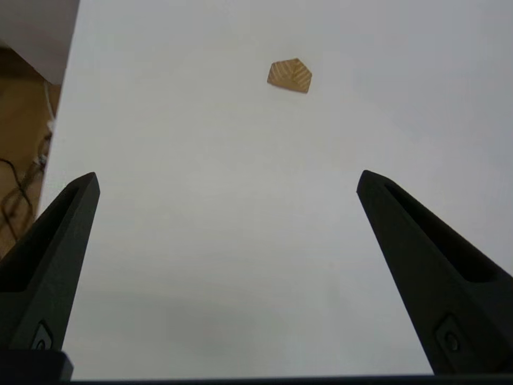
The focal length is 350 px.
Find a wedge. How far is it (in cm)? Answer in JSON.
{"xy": [289, 76], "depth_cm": 38.5}
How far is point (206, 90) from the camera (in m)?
0.392
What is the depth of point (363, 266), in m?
0.376
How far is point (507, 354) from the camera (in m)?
0.061
